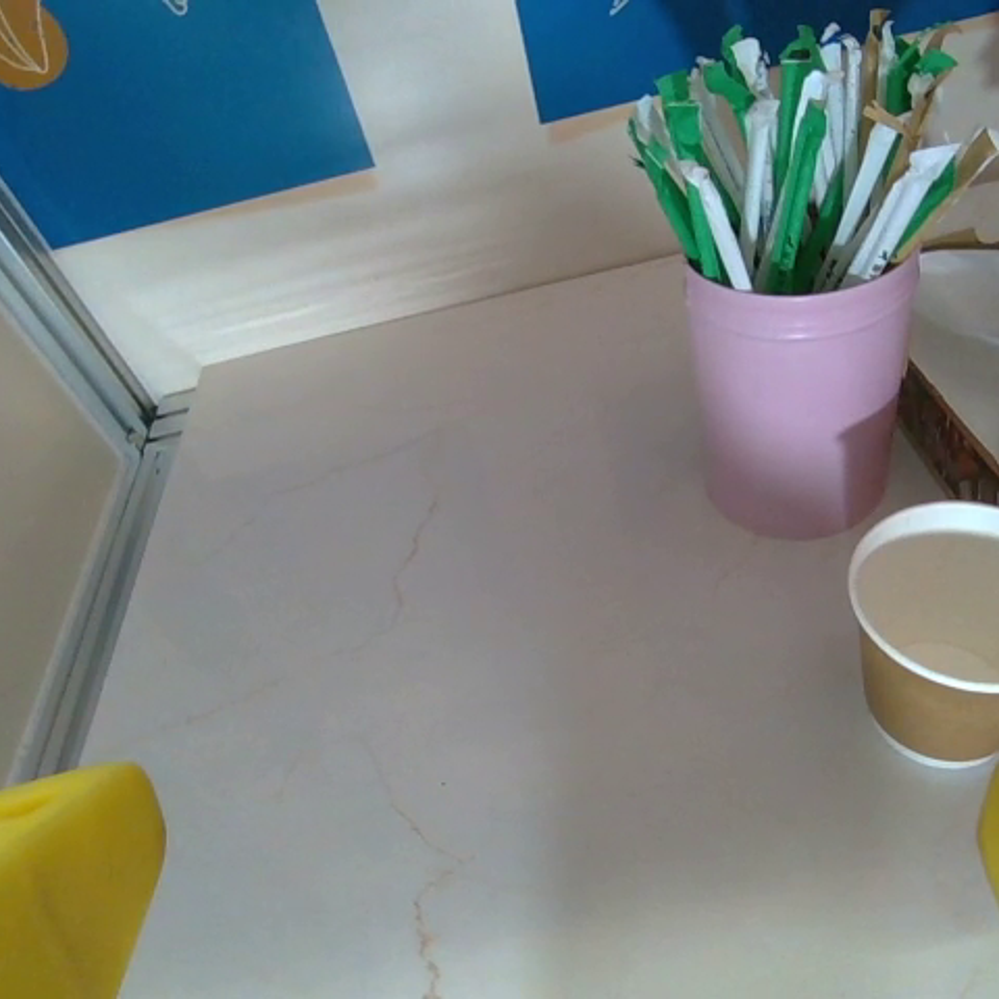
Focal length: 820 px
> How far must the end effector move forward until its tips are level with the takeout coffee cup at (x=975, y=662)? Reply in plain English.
Around 24.2 centimeters to go.
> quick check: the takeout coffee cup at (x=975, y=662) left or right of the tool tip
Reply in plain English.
Right, no doubt.
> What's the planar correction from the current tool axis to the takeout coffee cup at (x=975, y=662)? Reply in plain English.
You'd move 19.3 centimeters right and 16.2 centimeters down.
